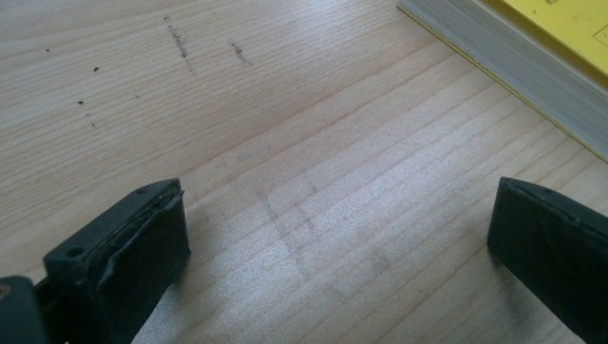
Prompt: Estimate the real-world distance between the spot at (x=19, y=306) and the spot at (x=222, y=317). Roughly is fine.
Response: 2 inches

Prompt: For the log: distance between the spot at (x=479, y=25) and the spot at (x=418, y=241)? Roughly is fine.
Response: 3 inches

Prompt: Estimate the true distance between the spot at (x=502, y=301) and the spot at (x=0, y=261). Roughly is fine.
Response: 6 inches

